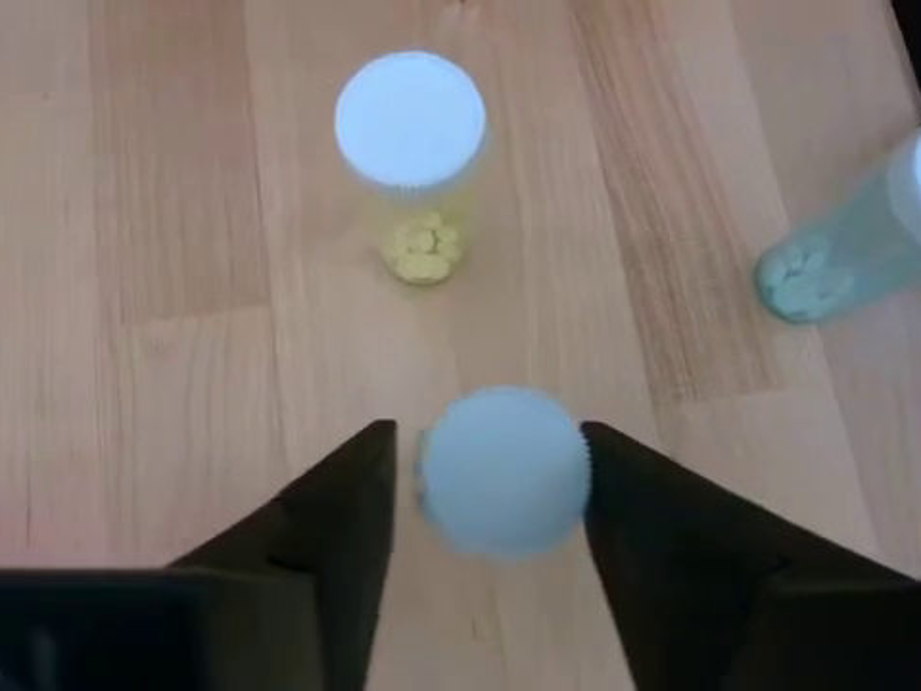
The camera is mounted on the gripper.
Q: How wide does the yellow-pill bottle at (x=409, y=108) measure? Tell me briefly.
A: I'd estimate 2 centimeters.
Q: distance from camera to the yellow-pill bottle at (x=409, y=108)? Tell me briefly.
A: About 11 centimeters from the camera.
